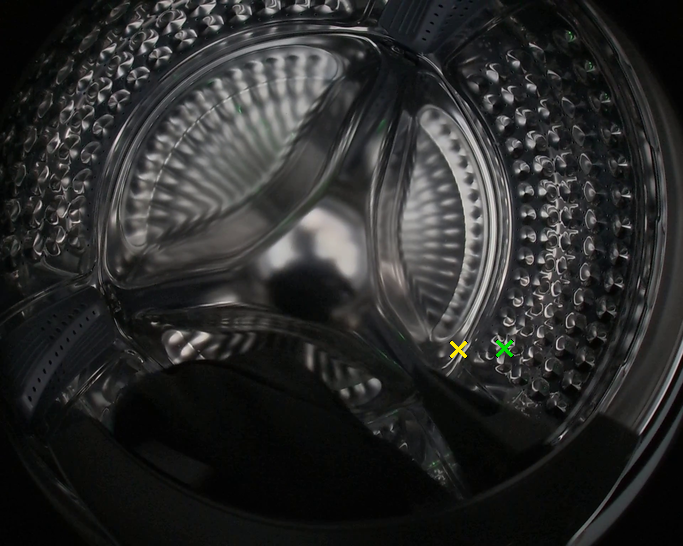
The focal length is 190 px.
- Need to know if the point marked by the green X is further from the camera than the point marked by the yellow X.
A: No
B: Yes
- A
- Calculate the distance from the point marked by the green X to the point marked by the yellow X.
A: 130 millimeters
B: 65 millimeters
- B
